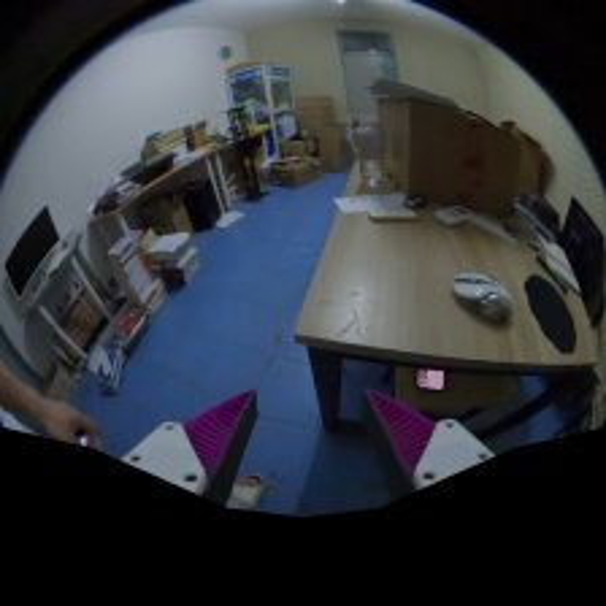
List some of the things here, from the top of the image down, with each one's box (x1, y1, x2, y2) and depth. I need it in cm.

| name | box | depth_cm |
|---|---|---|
| large cardboard box | [295, 97, 335, 138] | 239.9 |
| clear plastic water jug | [352, 119, 395, 195] | 54.3 |
| large cardboard box | [319, 124, 354, 173] | 266.3 |
| large cardboard box | [271, 157, 322, 187] | 235.3 |
| white paper sheet | [335, 192, 406, 214] | 55.4 |
| large cardboard box | [141, 195, 195, 235] | 167.5 |
| white keyboard | [368, 208, 417, 222] | 48.7 |
| stack of books | [108, 230, 165, 311] | 116.3 |
| stack of books | [146, 233, 200, 287] | 137.2 |
| white computer mouse | [452, 273, 514, 322] | 27.9 |
| stack of books | [97, 341, 124, 395] | 91.5 |
| pink smartphone | [417, 368, 444, 390] | 51.2 |

